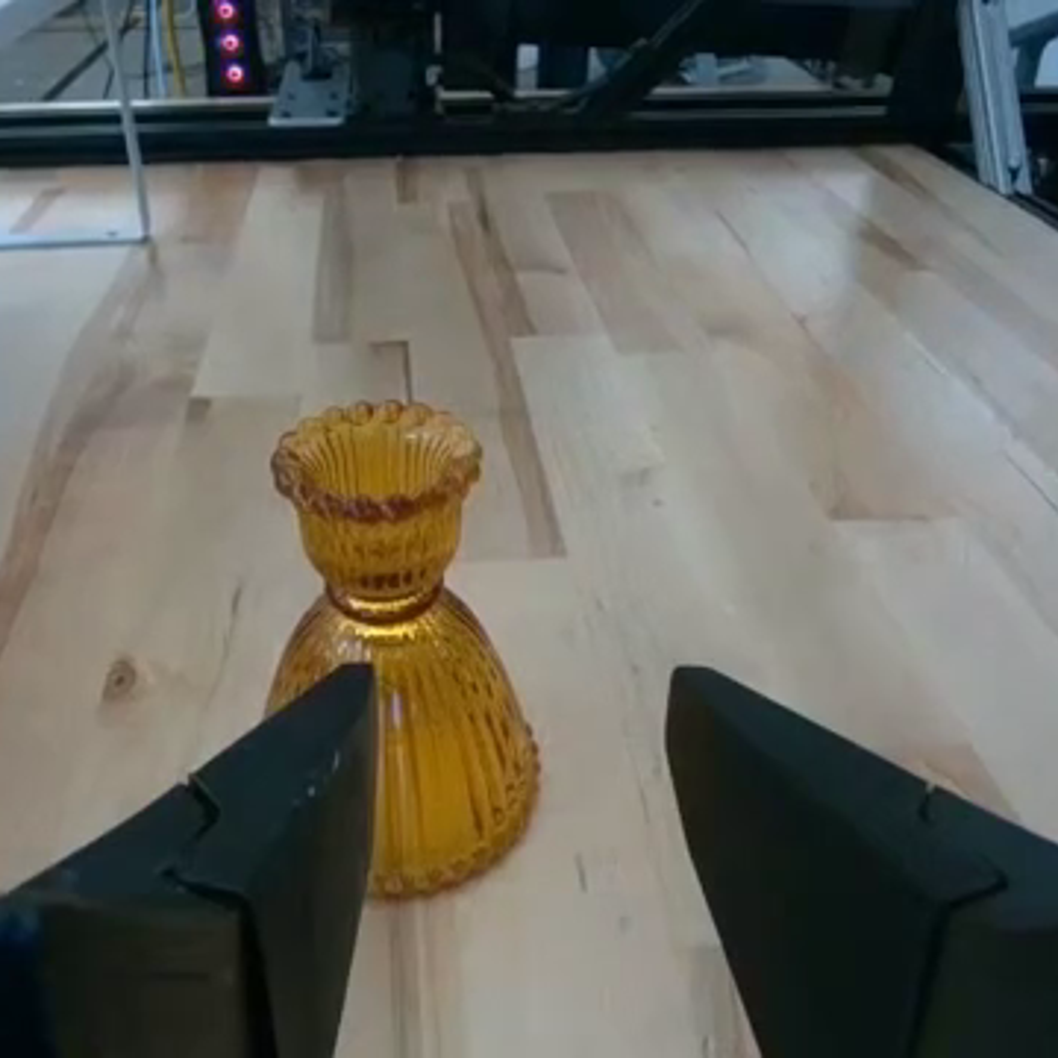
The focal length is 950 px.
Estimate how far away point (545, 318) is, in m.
0.439
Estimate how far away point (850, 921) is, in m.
0.068
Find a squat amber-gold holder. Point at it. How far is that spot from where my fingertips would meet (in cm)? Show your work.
Where the fingertips would meet: pixel (528, 703), depth ≈ 11.0 cm
Squat amber-gold holder: pixel (401, 653), depth ≈ 18.5 cm
Forward = object depth - fingertip depth = 18.5 - 11.0 = 7.5 cm
Right of the fingertips ≈ -1.8 cm
Down from the fingertips ≈ 0.4 cm
Distance = √(forward² + right² + down²) = √(7.5² + (-1.8)² + 0.4²) = 7.7 cm
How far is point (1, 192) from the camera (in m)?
0.593
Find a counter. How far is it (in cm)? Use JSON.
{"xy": [903, 442], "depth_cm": 35.0}
